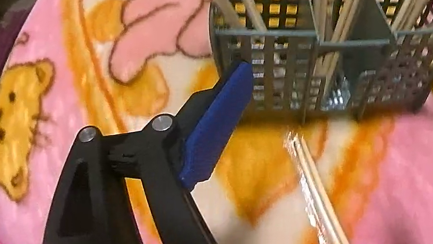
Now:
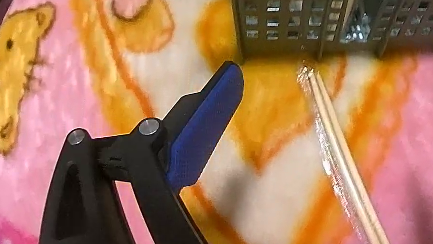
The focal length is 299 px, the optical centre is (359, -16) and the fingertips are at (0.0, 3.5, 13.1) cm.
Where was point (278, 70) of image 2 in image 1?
[266, 135]
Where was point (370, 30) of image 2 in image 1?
[350, 96]
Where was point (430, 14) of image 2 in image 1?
[404, 82]
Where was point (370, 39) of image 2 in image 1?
[349, 105]
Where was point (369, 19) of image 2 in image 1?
[349, 84]
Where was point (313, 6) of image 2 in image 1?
[294, 85]
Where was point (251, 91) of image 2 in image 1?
[243, 153]
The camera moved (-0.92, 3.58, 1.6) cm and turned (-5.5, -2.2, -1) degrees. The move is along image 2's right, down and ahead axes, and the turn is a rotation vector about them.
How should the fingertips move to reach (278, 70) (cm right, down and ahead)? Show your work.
Match in image 1: (266, 135)
Lens distortion: too large to triangulate
Depth by eye ≈ 20.5 cm
Right of the camera ≈ -5.9 cm
Down from the camera ≈ 6.2 cm
From the fingertips = (right, down, depth) - fingertips = (-5.9, 6.2, 20.5) - (0.0, 3.5, 13.1) = (-5.9, 2.7, 7.4) cm
Between the fingers? no
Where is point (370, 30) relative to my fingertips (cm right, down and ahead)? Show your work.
Match in image 1: (350, 96)
Lens distortion: too large to triangulate
Depth by eye ≈ 21.9 cm
Right of the camera = (x - centre x) * depth / focal length = (370 - 359) * 21.9 / 299 = 0.8 cm
Down from the camera = (y - centre y) * depth / focal length = (30 - (-16)) * 21.9 / 299 = 3.4 cm
From the fingertips = (right, down, depth) - fingertips = (0.8, 3.4, 21.9) - (0.0, 3.5, 13.1) = (0.8, -0.1, 8.8) cm
Between the fingers? no
